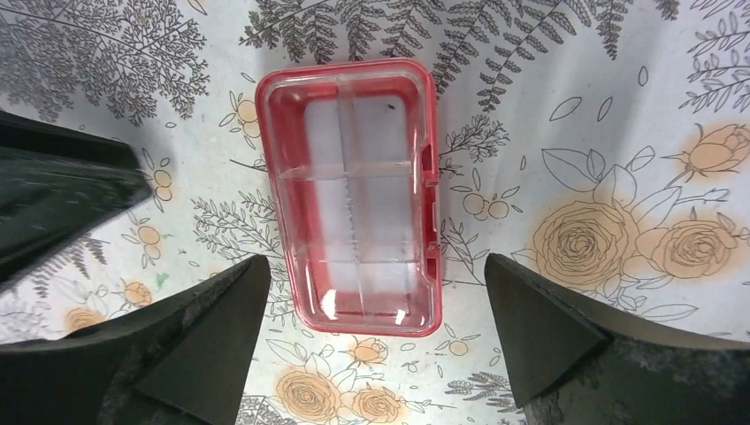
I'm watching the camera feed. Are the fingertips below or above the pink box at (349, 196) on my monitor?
Below
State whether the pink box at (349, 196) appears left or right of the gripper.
Left
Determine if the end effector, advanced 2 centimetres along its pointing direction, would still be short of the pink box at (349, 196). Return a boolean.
True
